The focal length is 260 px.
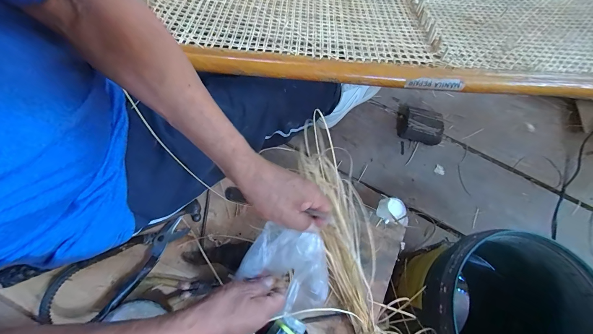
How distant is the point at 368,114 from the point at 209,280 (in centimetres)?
68.1

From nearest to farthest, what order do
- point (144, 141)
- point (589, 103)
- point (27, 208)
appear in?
point (27, 208)
point (144, 141)
point (589, 103)

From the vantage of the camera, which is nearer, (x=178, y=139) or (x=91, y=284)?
(x=178, y=139)

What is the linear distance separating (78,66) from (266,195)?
0.24m

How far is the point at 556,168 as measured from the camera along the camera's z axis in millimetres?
821

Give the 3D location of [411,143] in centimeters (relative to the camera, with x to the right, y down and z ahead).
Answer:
(36.2, -7.3, 83.0)

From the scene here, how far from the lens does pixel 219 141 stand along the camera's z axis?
0.28 meters

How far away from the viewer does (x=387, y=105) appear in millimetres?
872

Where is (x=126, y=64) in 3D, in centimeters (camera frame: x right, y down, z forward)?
(-16.0, -9.6, 24.8)

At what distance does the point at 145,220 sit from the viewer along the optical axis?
1.282 ft

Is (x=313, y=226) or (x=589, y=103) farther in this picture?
(x=589, y=103)

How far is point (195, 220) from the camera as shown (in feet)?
1.44

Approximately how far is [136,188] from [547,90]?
62.7 cm

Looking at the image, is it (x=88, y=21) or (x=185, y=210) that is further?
(x=185, y=210)

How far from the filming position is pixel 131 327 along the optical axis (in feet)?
0.83

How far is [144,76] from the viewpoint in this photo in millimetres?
254

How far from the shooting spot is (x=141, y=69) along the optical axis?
0.25m

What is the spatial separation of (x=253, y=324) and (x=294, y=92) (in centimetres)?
37.8

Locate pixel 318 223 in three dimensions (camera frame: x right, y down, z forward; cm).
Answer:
(2.8, 7.1, 33.1)

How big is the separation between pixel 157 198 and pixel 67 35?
0.701 ft

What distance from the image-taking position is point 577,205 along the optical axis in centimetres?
80.7

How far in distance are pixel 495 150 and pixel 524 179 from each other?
0.12m

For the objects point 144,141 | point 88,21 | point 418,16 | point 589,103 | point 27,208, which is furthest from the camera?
point 589,103
